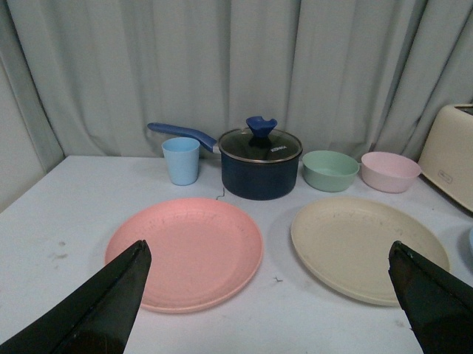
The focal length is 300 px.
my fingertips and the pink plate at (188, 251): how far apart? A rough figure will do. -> That's about 0.37 metres.
